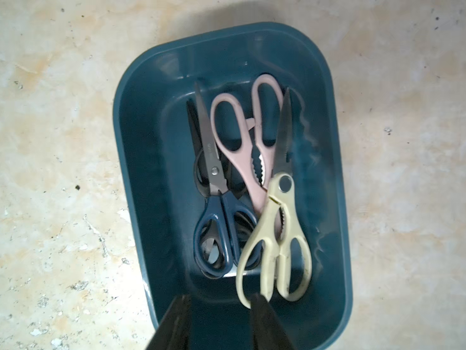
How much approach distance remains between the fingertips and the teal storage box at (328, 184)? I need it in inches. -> 3.5 inches.
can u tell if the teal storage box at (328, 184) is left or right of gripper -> Right.
